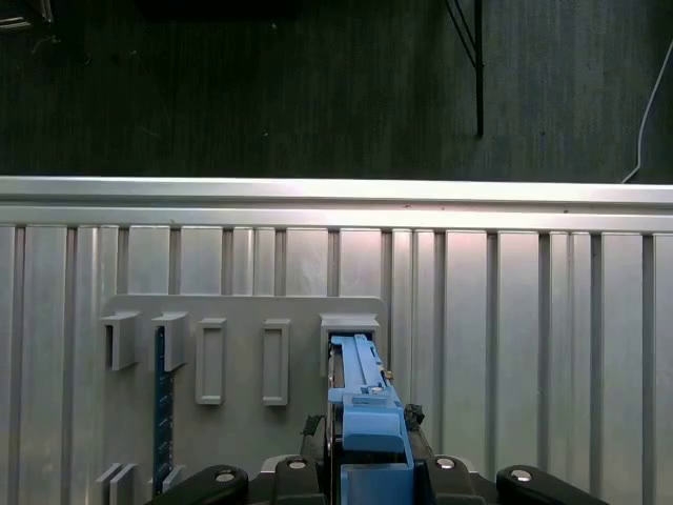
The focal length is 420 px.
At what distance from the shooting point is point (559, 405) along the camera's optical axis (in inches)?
12.24

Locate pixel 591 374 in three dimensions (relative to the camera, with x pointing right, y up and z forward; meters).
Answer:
(0.194, -0.088, 0.313)

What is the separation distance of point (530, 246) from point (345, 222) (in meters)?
0.141

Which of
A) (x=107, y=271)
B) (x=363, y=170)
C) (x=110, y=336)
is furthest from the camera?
(x=363, y=170)

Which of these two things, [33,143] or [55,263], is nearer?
[55,263]

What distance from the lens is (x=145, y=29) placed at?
3.735 feet

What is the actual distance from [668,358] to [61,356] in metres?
0.457

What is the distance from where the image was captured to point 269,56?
1.136 meters

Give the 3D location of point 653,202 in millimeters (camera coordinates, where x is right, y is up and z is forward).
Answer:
(242, 42, 312)

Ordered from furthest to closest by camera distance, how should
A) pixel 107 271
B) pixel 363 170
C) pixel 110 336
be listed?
pixel 363 170 → pixel 107 271 → pixel 110 336

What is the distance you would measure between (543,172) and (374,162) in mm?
461

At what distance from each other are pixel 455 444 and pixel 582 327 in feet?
0.424

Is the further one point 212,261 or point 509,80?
point 509,80

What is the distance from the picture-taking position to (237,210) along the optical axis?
31.1 cm

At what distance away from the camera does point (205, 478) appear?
10.4cm

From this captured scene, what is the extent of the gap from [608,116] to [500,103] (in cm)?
30.5

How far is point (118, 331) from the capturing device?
28.0 centimetres

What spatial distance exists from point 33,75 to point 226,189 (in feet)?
3.977

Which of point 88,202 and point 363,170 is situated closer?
point 88,202

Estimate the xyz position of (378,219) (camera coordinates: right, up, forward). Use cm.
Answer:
(3.2, 2.9, 31.2)

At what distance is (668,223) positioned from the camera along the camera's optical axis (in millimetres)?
313

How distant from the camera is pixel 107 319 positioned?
0.280m

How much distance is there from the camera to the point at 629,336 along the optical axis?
0.312 m
